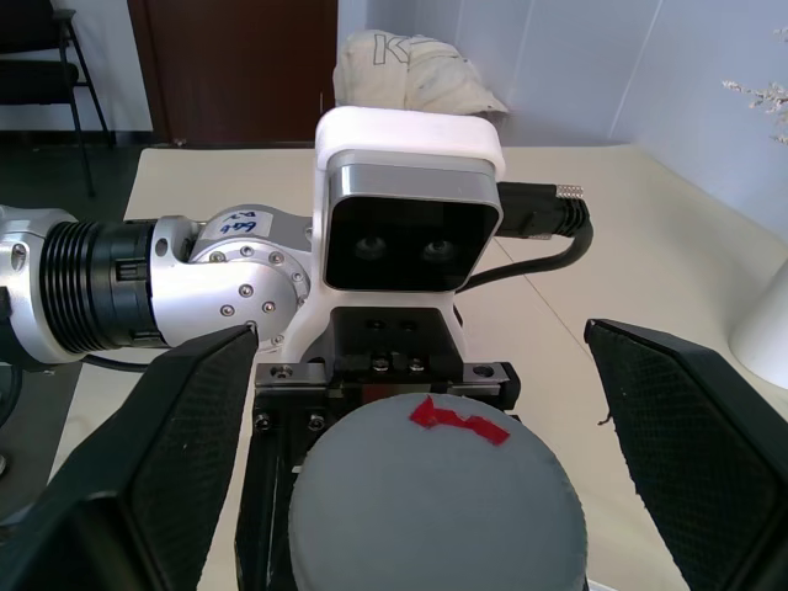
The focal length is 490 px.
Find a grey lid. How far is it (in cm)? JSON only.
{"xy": [403, 505], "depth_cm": 7.0}
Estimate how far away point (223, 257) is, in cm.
18.5
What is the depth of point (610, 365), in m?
0.096
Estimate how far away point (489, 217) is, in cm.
11.5
